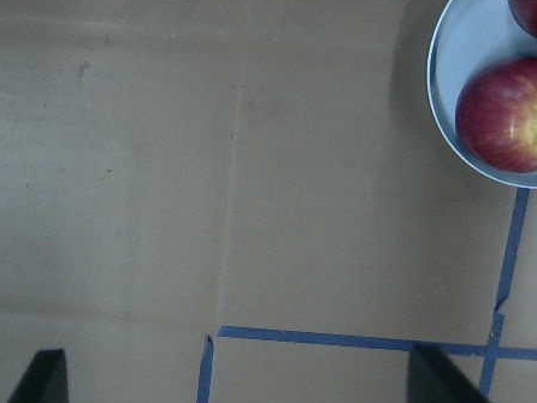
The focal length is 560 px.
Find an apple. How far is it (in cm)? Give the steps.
Position in the image: (515, 111)
Edges: (515, 58), (515, 172)
Apparent size = 172 − 58 = 114 px
True size ≈ 7.7 cm
Depth = focal length × true size / apparent size = 560 × 7.7 / 114 = 37.8 cm
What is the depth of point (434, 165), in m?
0.44
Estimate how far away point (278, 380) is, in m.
0.47
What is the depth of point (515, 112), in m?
0.36
